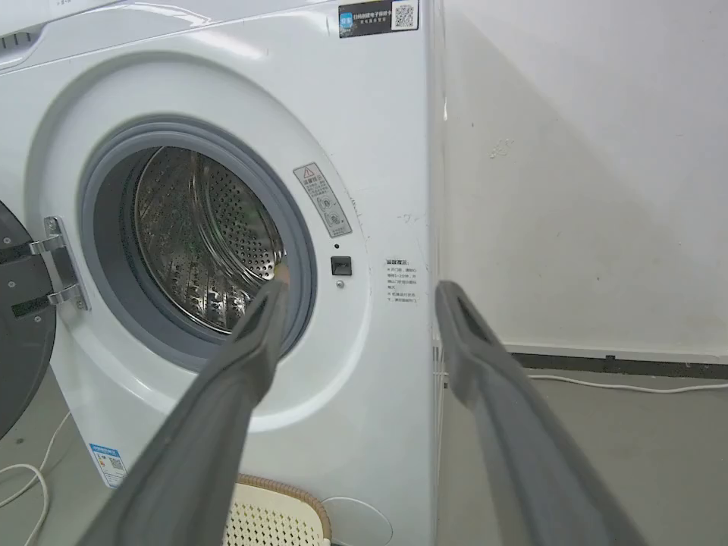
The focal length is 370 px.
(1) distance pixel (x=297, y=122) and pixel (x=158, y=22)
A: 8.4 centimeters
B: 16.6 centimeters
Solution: B: 16.6 centimeters
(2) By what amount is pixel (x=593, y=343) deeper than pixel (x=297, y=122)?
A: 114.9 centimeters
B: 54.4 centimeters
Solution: B: 54.4 centimeters
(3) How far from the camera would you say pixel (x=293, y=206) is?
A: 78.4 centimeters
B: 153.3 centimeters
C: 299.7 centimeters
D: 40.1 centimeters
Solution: D: 40.1 centimeters
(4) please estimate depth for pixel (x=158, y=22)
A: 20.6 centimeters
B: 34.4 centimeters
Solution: B: 34.4 centimeters
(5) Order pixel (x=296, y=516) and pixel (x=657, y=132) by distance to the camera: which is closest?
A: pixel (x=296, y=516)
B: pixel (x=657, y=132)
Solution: A: pixel (x=296, y=516)
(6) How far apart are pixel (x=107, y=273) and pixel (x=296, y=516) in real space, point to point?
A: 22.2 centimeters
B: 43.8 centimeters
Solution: B: 43.8 centimeters
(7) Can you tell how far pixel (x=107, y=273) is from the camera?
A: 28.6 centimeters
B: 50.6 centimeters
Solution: B: 50.6 centimeters
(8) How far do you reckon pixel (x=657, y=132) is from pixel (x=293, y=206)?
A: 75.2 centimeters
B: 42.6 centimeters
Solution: A: 75.2 centimeters
